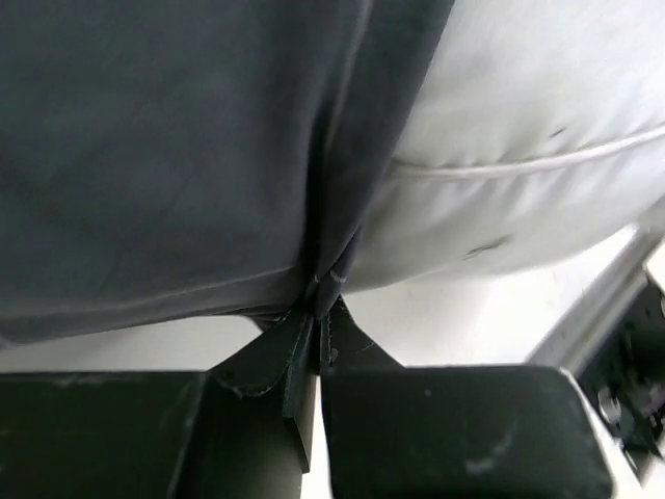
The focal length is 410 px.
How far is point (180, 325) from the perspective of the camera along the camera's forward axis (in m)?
0.263

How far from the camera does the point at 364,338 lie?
97 mm

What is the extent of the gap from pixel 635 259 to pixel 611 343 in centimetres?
13.5

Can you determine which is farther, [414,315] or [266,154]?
[414,315]

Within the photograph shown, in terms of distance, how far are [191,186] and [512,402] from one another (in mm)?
130

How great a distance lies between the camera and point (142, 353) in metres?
0.250

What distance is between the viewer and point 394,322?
0.330 meters

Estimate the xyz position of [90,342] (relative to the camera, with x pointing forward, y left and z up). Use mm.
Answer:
(240, 146, -52)

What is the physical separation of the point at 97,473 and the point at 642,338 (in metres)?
0.510

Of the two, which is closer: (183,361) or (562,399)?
(562,399)

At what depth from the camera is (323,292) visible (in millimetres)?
138

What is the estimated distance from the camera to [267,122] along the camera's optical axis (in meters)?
0.140

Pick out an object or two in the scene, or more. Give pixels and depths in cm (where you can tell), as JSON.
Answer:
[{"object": "grey cloth", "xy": [157, 156], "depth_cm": 13.5}, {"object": "pillow", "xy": [520, 156]}]

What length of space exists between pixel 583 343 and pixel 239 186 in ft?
1.353

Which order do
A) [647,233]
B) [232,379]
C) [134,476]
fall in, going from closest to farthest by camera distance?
[134,476] < [232,379] < [647,233]

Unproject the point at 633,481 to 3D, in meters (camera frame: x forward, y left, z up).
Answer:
(0.388, -0.287, -0.218)

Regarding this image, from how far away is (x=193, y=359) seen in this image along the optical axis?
261 mm

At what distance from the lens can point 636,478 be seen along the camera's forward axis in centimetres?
39.0
